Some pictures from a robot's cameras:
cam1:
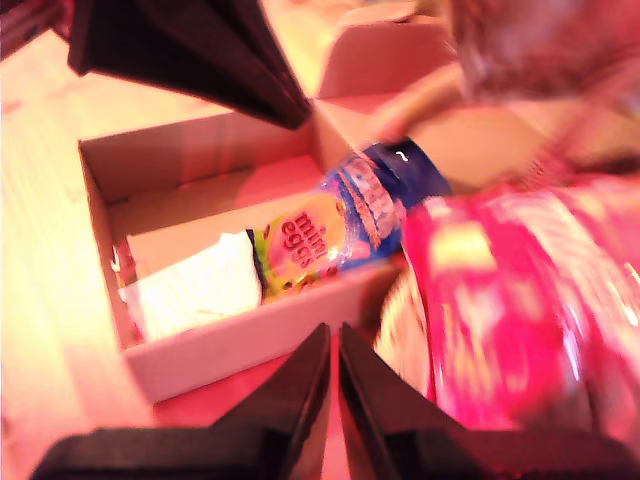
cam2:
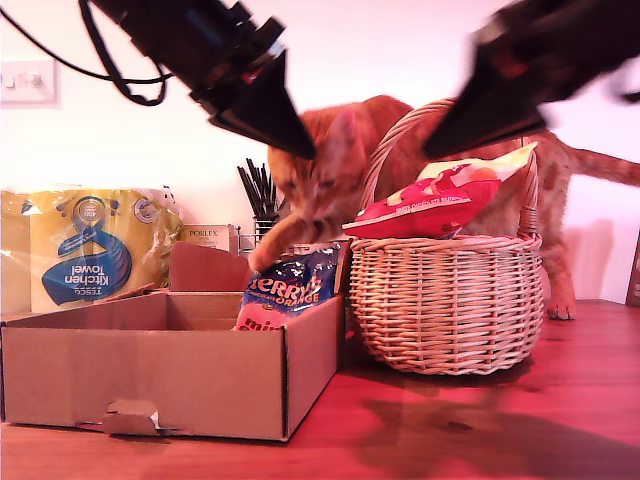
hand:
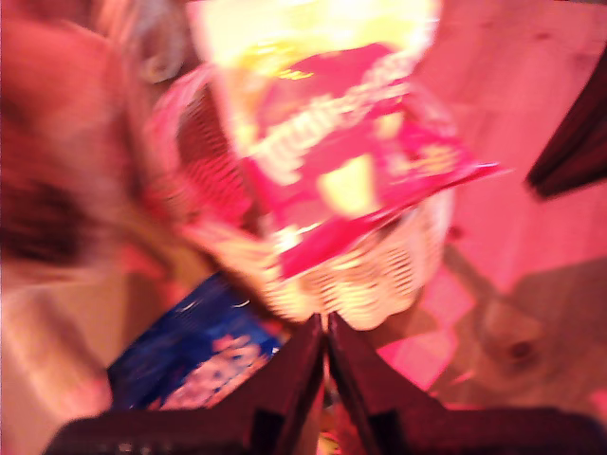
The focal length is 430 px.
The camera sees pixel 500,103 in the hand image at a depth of 42 cm.
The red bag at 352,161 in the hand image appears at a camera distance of 20 cm.
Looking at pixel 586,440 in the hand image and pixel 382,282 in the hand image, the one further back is pixel 382,282 in the hand image.
